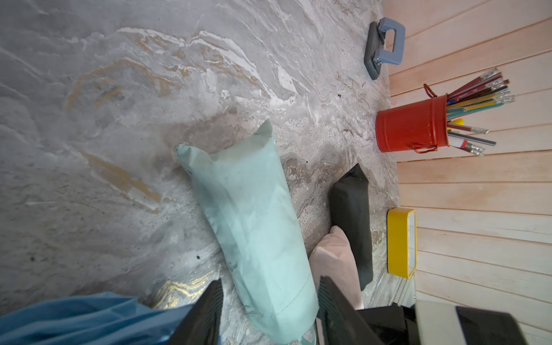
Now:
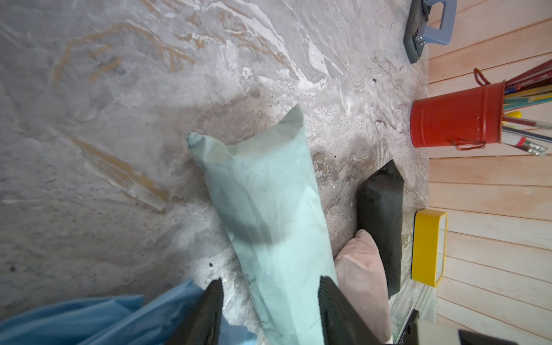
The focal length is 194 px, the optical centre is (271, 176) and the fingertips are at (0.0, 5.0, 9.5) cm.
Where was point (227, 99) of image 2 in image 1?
[209, 116]
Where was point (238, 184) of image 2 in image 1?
[218, 184]
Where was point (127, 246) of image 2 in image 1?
[126, 241]
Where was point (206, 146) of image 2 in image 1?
[191, 154]
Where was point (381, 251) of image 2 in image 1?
[352, 244]
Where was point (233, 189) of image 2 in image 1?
[215, 188]
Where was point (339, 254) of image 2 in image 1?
[315, 248]
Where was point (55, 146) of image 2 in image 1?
[68, 158]
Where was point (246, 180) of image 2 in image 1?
[225, 180]
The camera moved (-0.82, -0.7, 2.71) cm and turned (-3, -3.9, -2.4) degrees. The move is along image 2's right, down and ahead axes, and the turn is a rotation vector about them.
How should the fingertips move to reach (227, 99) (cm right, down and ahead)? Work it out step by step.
Match in image 1: (209, 116)
Lens distortion: small
Without the rotation = (209, 116) rotated by (3, 3.9, 2.4) degrees = (225, 104)
Disparity in y = 104 - 99 = 5 px, too small to triangulate
Depth by eye ≈ 13.3 cm
Right of the camera ≈ -3.0 cm
Down from the camera ≈ -4.9 cm
Offset = (right, down, depth) - fingertips = (-3.0, -4.9, 13.3) - (0.0, 5.0, 9.5) = (-3.0, -9.9, 3.8) cm
Would the fingertips close on that exact spot? no
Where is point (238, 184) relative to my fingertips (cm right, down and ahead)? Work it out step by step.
Match in image 1: (218, 184)
Lens distortion: small
Without the rotation = (218, 184) rotated by (3, 3.9, 2.4) degrees = (232, 172)
Disparity in y = 172 - 184 = -12 px
Pixels from centre = 172 - 176 = -4 px
Depth = (focal length × move down - pixels from centre × move ahead) / disparity = (194 × (-0.7) - (-4) × 2.71) / (-12) = (-135.8 - (-10.84)) / (-12) = -124.96 / (-12) = 10.4 cm
Right of the camera = (x - centre x) × depth / focal length = (238 - 271) × 10.4 / 194 = -1.8 cm
Down from the camera = (y - centre y) × depth / focal length = (184 - 176) × 10.4 / 194 = 0.4 cm
Offset = (right, down, depth) - fingertips = (-1.8, 0.4, 10.4) - (0.0, 5.0, 9.5) = (-1.8, -4.6, 0.9) cm
Would the fingertips close on that exact spot? no
